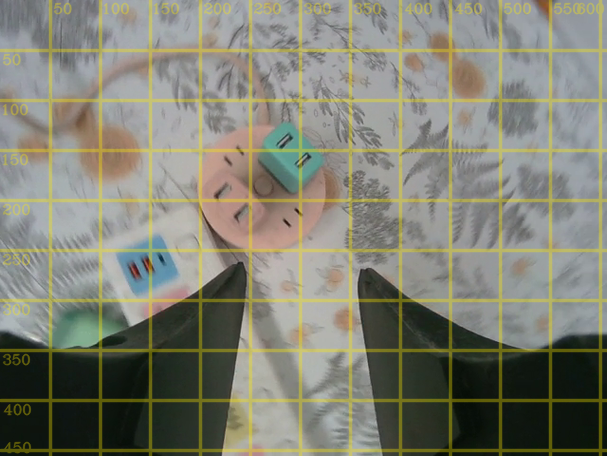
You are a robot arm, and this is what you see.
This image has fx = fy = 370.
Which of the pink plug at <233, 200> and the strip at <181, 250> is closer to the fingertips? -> The pink plug
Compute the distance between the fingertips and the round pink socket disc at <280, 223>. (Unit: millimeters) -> 145 mm
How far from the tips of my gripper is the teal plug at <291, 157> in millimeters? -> 122 mm
